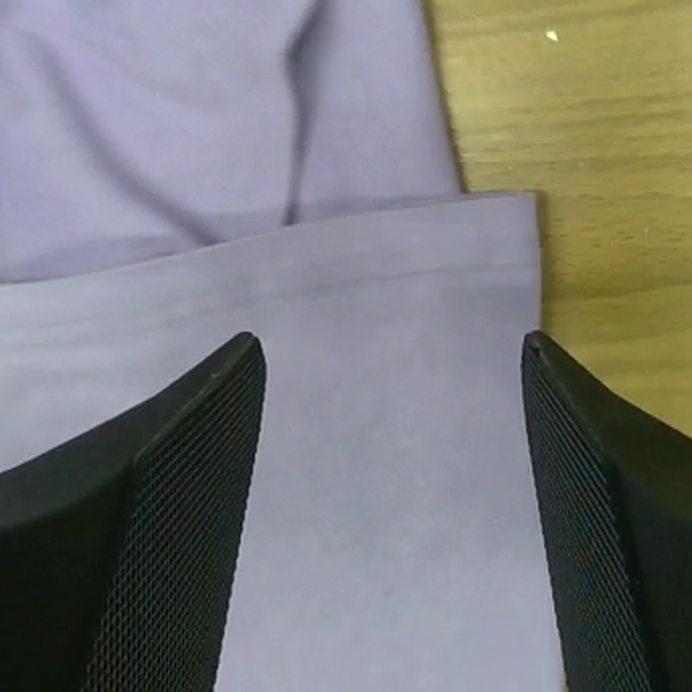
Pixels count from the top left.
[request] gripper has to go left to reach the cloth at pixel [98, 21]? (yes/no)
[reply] yes
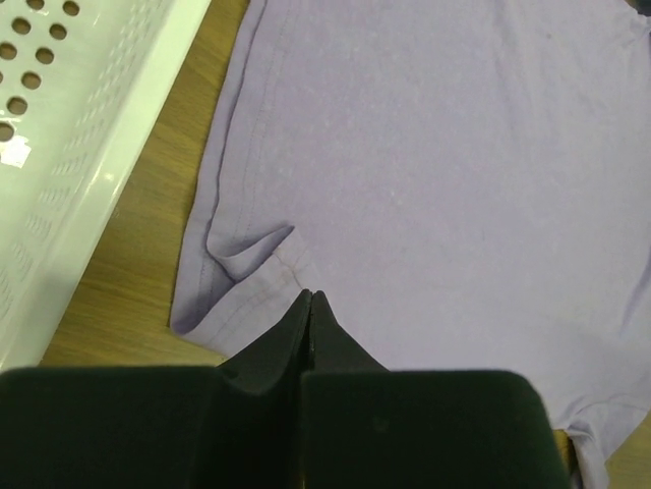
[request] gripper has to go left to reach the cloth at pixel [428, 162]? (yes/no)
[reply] no
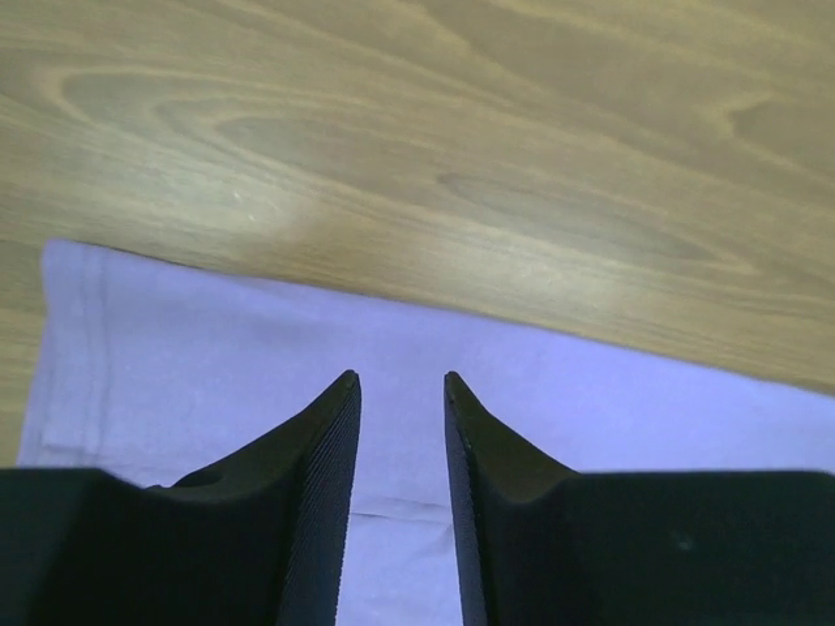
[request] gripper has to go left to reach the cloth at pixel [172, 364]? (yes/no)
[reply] yes
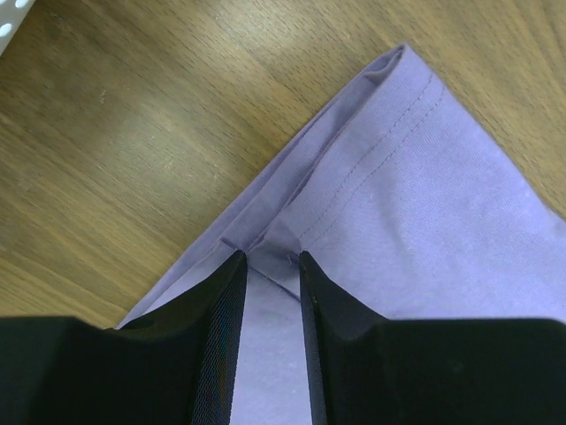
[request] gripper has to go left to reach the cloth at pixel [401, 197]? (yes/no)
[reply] no
